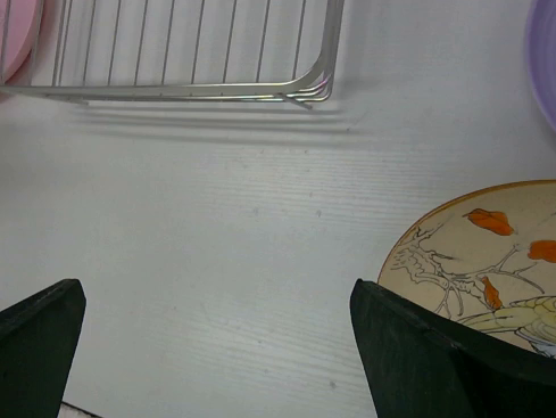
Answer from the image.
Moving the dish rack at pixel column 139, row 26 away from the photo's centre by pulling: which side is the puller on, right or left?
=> Left
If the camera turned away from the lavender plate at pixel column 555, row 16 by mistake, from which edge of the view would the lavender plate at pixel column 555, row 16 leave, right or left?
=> Right
